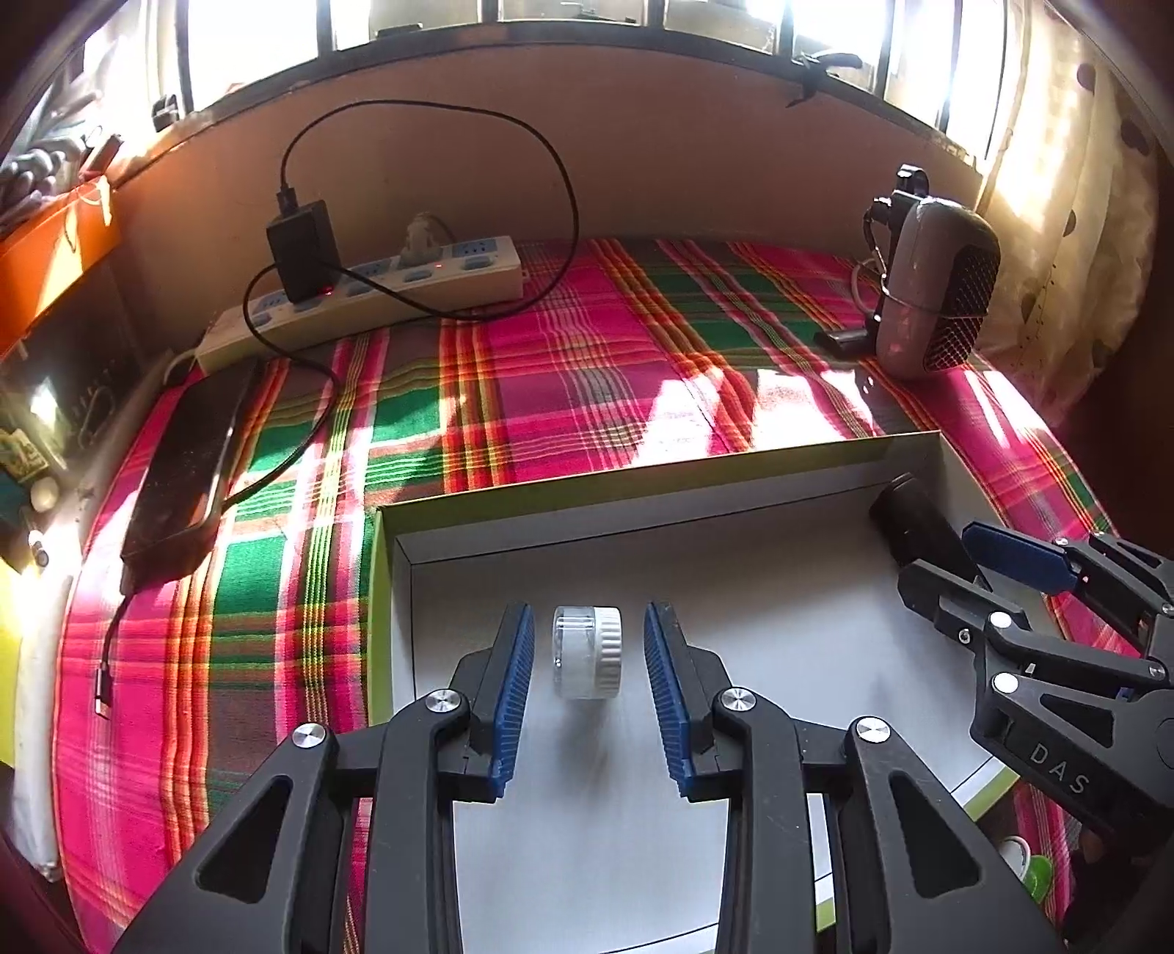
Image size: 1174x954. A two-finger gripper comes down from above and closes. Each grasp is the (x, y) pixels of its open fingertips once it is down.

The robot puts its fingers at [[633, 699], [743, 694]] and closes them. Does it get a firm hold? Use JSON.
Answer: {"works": false, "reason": "misses"}

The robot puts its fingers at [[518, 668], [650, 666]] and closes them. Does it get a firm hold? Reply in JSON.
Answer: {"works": true}

